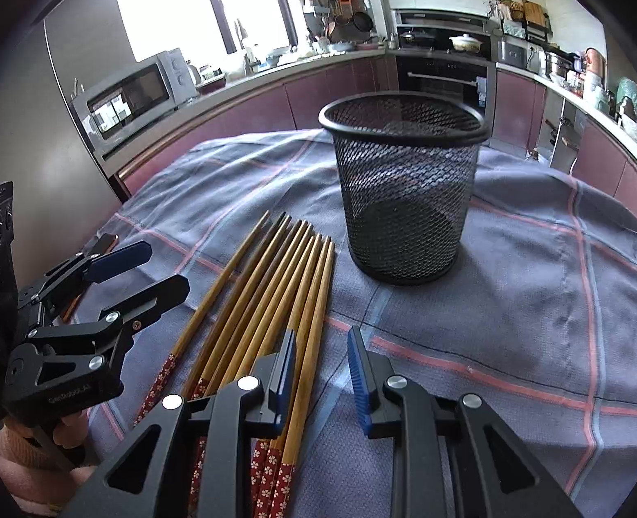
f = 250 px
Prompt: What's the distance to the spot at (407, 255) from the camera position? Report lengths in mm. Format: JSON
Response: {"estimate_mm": 137}

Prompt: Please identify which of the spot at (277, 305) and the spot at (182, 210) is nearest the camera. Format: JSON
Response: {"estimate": "spot at (277, 305)"}

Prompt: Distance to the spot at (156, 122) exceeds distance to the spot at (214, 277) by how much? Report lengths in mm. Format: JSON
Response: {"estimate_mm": 340}

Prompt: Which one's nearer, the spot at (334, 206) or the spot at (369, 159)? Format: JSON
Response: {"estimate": "spot at (369, 159)"}

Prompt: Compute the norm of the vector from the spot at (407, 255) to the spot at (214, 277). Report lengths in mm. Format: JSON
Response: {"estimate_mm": 146}

